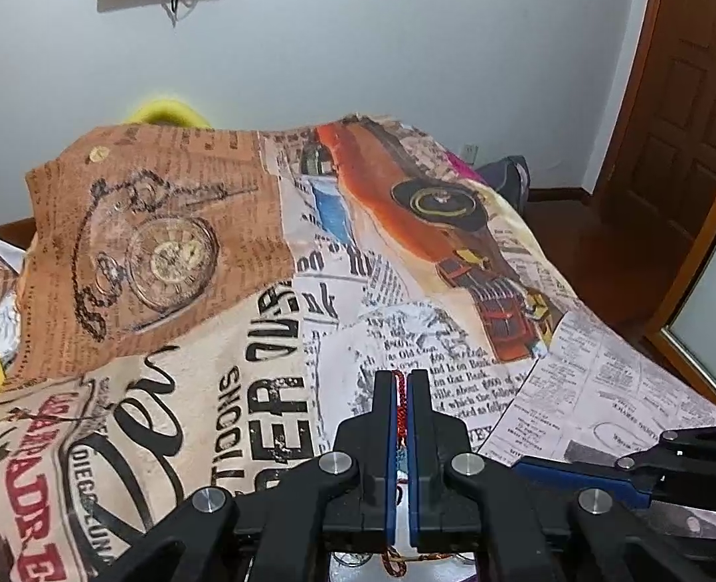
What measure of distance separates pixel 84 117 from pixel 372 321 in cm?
129.3

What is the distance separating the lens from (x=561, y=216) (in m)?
1.886

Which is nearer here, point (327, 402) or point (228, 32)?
point (327, 402)

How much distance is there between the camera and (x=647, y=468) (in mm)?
113

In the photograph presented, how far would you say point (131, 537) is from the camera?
19.0 centimetres

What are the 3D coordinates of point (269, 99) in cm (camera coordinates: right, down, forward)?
(-31.1, -63.8, 125.5)

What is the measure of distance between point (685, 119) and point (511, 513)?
2041 mm

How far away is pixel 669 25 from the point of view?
1.173m

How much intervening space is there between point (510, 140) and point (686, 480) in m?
1.854

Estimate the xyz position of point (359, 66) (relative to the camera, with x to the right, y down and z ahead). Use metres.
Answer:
(-0.011, -0.779, 1.275)

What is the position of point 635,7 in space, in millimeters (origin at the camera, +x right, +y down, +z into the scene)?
(1335, -1420, 1302)

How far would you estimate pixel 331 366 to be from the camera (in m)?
0.295

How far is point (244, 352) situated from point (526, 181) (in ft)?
4.943

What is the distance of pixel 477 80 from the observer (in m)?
1.441

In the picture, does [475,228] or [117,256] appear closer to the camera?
[117,256]

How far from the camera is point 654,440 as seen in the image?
239 mm

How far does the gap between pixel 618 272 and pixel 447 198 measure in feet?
4.410

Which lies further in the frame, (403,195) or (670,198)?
(670,198)

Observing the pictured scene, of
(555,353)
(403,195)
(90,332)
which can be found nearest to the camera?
(555,353)

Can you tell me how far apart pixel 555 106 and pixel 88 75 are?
1.934m

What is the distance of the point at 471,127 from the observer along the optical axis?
1586 millimetres

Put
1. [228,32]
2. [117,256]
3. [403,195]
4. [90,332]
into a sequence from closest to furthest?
[90,332] < [117,256] < [403,195] < [228,32]

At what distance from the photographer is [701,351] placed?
95.6 cm
